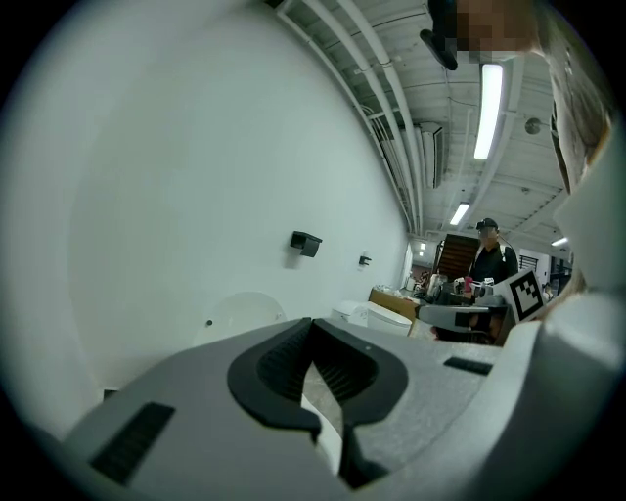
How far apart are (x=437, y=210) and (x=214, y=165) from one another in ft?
15.43

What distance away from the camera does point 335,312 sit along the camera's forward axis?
1142 mm

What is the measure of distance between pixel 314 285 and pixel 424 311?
1034mm

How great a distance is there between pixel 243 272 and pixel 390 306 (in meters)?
2.27

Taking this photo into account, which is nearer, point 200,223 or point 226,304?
point 226,304

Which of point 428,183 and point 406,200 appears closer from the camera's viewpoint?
point 428,183

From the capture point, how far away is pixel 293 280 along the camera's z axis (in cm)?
97.9

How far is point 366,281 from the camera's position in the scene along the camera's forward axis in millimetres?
2101

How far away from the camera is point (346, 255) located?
1.49 metres

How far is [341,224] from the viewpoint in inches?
51.58

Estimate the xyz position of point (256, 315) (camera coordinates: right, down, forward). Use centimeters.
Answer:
(-19.5, 23.3, 46.7)

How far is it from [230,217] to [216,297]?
0.39 m

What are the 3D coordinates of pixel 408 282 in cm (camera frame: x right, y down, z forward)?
(394.4, 141.1, 541.9)

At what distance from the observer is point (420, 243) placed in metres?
5.33

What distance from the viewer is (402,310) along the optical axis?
1957 mm

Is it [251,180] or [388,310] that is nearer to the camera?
[251,180]

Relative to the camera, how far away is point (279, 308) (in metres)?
0.53

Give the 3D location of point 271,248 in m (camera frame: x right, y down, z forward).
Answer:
(-0.233, -0.001, 0.808)

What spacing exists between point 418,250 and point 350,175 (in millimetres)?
5888

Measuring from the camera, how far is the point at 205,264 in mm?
559

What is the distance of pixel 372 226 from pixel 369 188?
51.1 centimetres

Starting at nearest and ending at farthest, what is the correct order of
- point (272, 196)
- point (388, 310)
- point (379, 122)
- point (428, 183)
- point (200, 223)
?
1. point (200, 223)
2. point (272, 196)
3. point (379, 122)
4. point (388, 310)
5. point (428, 183)

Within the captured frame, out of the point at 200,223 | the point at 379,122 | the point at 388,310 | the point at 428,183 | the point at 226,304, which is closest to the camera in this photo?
the point at 226,304
